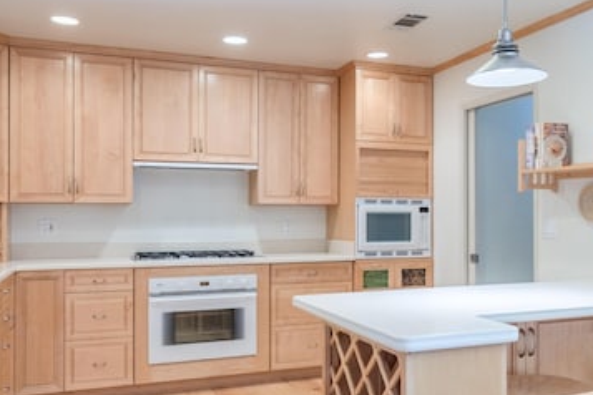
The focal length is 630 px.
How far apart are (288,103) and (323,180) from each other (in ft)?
2.14

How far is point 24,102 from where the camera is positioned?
14.5ft

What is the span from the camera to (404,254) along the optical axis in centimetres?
483

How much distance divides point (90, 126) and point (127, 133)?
0.24 meters

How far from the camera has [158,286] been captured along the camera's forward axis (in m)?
4.30

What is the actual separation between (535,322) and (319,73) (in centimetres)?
330

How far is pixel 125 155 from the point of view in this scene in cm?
459

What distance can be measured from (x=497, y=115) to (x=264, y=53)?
5.90 ft

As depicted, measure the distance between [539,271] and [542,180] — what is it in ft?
1.83

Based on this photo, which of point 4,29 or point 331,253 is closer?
point 4,29

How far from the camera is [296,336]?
4.58m

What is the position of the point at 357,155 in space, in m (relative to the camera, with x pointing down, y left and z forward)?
(-0.32, -0.47, 4.73)

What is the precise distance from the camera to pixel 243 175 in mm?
5150

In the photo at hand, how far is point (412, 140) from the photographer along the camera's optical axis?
488 cm

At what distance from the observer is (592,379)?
227 cm

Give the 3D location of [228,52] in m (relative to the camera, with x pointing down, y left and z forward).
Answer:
(-1.03, 0.47, 4.60)

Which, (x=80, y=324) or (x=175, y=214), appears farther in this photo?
(x=175, y=214)

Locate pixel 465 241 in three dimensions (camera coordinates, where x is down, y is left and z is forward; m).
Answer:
(0.33, -1.26, 4.54)

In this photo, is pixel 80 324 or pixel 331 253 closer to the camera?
pixel 80 324

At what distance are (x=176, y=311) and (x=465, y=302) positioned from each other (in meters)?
2.64

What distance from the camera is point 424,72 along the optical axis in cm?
491
